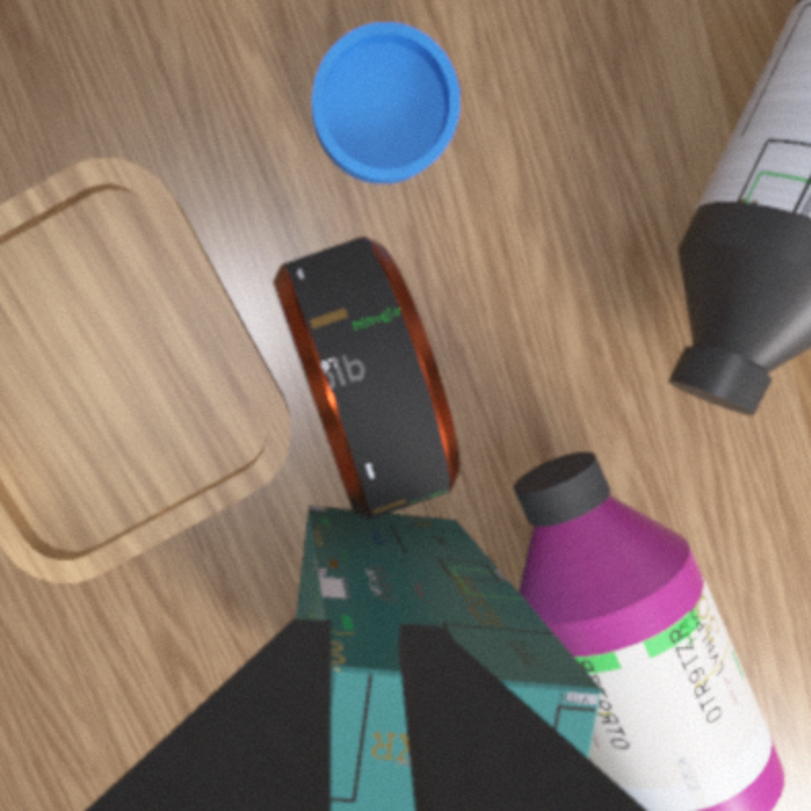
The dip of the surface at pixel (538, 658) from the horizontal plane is 90 degrees.
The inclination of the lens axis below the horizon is 79 degrees.
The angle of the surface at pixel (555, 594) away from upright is 31 degrees.
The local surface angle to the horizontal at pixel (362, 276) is 47 degrees.
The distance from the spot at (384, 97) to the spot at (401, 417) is 13.0 centimeters.
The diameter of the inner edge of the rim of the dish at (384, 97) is 4.3 centimeters.
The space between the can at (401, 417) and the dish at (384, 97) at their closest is 2.9 centimeters.
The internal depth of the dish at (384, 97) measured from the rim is 0.9 centimeters.
